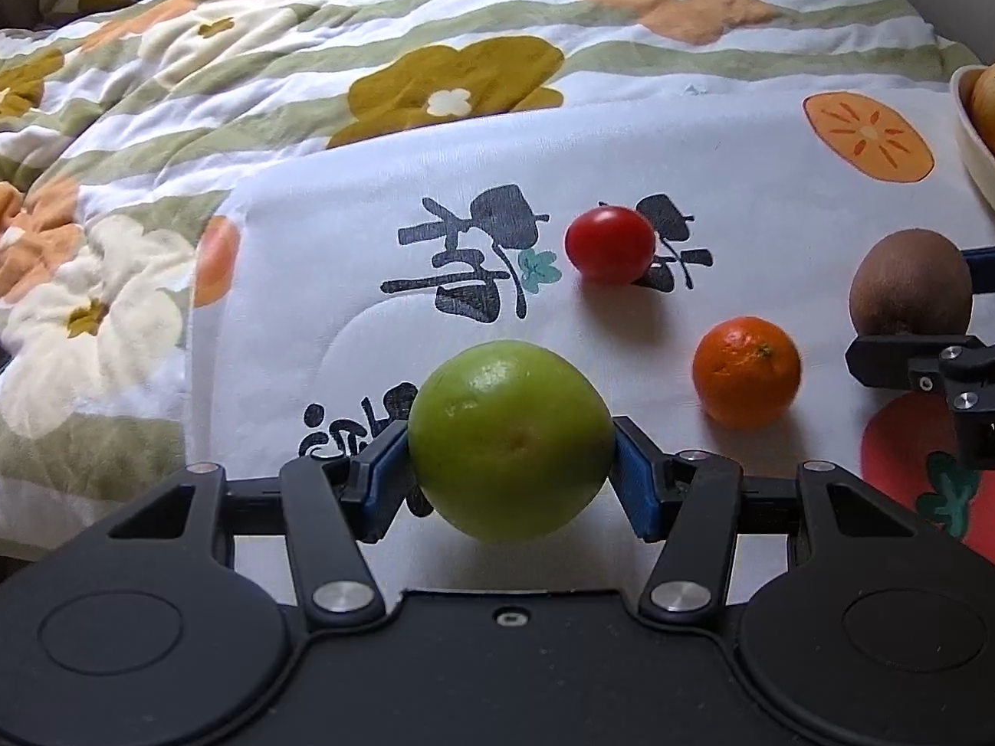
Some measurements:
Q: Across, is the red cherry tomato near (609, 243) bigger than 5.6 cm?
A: no
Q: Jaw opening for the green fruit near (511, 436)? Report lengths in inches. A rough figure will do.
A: Best guess: 2 in.
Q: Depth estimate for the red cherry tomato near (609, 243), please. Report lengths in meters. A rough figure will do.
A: 0.20 m.
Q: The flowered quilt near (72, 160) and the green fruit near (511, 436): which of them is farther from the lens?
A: I'd go with the flowered quilt.
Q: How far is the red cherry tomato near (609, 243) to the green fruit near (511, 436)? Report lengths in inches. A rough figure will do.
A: My estimate is 4 in.
